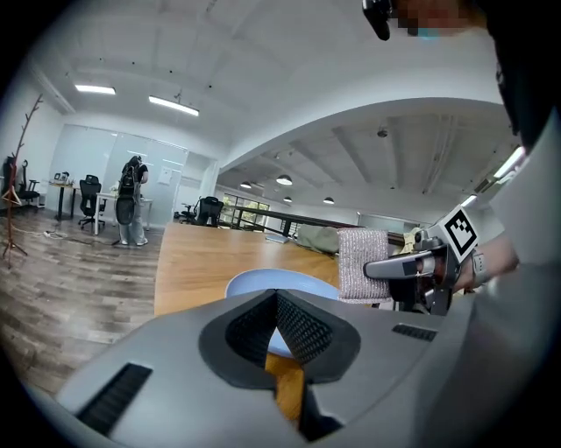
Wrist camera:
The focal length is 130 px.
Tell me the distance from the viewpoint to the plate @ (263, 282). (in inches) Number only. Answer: 12.3
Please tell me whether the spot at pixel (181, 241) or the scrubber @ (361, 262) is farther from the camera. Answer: spot at pixel (181, 241)
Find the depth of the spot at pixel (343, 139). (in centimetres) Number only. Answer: 331.3
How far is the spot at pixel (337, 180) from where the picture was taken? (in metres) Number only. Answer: 6.111
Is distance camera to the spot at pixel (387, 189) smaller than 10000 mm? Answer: Yep.
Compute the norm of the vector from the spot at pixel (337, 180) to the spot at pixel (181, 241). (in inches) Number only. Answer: 273.9
